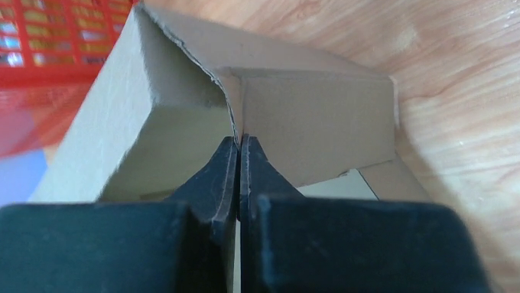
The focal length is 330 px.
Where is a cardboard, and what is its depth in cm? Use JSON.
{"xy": [134, 143], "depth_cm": 14.1}
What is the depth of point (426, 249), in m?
0.031
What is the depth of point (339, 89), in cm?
18.9
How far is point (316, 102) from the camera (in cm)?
17.5
